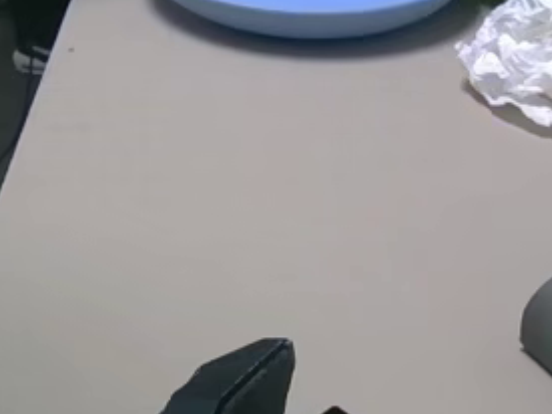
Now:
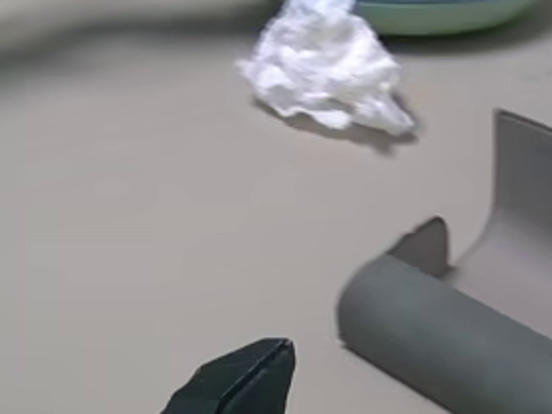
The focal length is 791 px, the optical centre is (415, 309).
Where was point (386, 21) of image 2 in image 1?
out of view
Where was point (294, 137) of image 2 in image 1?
[500, 130]
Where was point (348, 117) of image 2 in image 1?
out of view
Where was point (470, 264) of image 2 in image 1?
out of view
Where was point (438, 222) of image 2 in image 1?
out of view
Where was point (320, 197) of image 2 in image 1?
[517, 193]
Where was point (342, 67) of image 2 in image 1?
out of view
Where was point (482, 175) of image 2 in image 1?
out of view
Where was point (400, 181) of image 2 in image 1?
out of view
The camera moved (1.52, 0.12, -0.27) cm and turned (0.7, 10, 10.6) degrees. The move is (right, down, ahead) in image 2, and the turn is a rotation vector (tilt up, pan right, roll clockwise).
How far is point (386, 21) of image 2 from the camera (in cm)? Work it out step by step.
Same point in image 1: out of view, so can't triangulate
Depth ≈ 42.0 cm
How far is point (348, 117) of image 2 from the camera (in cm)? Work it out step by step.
Same point in image 1: out of view, so can't triangulate
Depth ≈ 35.2 cm
